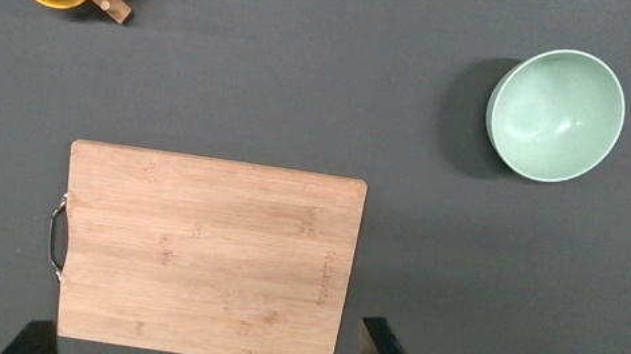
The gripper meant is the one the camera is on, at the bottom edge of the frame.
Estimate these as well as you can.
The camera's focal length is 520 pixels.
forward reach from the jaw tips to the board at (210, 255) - 42.3 centimeters
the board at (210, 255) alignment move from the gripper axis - 2.8 centimeters left and 8.9 centimeters down
